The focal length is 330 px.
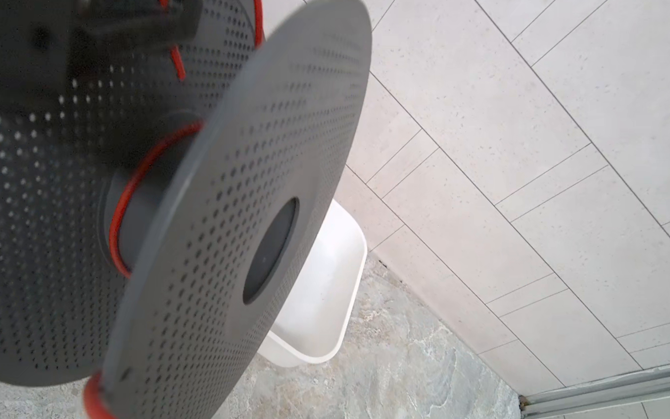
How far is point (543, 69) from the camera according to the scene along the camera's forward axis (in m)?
0.456

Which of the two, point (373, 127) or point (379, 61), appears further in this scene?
point (373, 127)

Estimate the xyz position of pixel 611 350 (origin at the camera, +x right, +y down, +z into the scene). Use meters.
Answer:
(0.473, 0.232, 0.599)

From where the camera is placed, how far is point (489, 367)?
2.288ft

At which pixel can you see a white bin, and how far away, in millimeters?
(322, 299), 463 millimeters

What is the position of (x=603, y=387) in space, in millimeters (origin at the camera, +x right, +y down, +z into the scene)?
(486, 306, 624)

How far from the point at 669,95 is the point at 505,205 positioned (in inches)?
7.55

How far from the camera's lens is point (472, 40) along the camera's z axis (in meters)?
0.462

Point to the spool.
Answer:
(204, 226)

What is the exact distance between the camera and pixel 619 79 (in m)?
0.442

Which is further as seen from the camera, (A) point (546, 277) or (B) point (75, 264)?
(A) point (546, 277)

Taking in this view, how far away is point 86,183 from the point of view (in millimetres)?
115

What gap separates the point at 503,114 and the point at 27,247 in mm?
520

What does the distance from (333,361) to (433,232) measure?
28.5cm

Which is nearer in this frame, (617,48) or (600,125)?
(617,48)

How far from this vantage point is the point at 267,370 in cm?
35.6

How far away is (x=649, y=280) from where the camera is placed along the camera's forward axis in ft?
1.740

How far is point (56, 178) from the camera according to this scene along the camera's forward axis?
10.5cm

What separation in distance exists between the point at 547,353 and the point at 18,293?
2.547 feet
